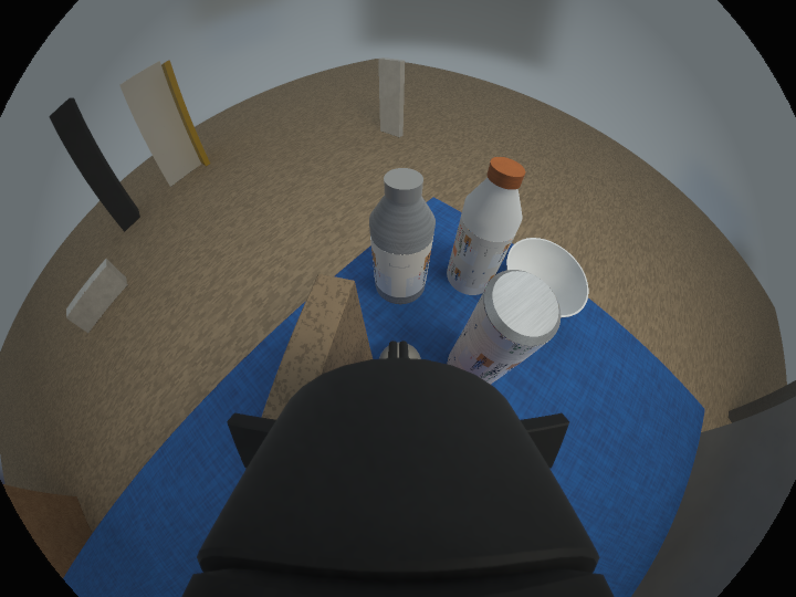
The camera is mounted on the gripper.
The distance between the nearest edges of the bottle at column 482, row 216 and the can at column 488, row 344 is 59 millimetres.
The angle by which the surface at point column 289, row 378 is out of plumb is 90 deg.
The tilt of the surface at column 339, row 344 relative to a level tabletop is 90 deg.
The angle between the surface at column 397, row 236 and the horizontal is 61 deg.
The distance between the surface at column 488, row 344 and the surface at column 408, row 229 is 107 millimetres.
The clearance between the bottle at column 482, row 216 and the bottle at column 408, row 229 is 28 millimetres.
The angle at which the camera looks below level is 60 deg.
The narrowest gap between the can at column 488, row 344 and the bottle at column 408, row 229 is 69 millimetres.
